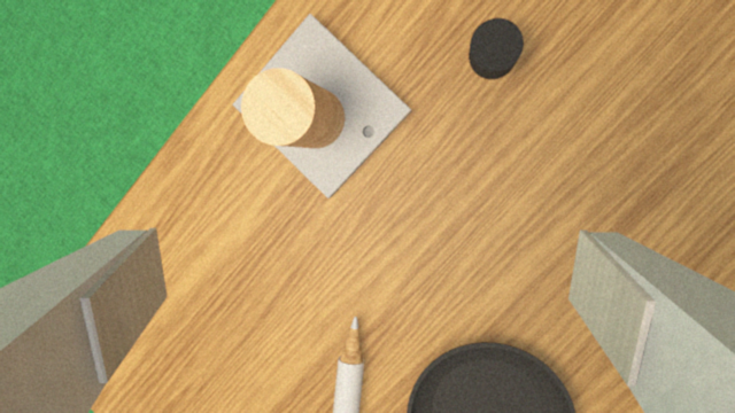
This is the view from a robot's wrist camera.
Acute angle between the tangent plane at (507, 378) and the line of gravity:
90 deg
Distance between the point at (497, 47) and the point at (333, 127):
97 millimetres
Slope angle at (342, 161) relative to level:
0 deg
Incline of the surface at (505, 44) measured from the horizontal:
0 deg
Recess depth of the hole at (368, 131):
7 millimetres
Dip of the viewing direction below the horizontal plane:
79 deg
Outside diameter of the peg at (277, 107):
36 millimetres
